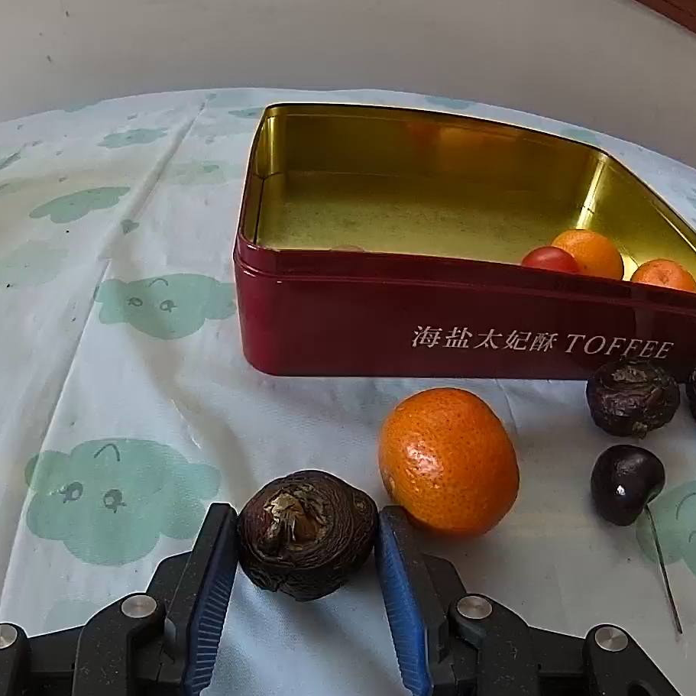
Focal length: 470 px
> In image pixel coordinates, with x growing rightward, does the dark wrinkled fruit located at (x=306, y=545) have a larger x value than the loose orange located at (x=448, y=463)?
no
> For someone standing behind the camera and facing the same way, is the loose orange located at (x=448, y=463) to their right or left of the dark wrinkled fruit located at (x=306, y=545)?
right
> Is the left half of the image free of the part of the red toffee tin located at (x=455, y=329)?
yes
